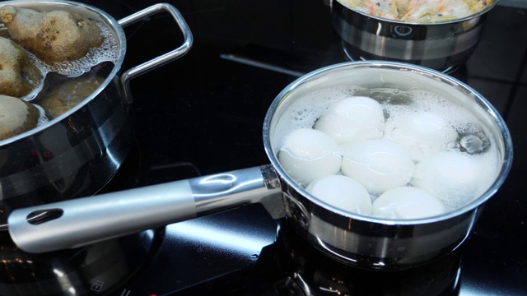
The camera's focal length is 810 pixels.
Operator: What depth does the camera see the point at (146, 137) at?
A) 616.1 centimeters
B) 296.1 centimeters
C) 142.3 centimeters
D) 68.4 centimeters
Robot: D)
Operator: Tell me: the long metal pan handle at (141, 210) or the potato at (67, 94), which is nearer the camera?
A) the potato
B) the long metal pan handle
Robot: B)
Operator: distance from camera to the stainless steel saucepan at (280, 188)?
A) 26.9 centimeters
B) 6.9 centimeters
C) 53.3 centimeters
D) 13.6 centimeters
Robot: C)
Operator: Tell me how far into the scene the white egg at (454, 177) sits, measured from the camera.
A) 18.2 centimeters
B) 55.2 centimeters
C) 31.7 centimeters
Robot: B)
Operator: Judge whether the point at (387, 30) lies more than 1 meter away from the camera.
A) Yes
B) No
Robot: B)
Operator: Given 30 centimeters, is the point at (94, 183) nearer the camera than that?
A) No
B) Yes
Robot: A)
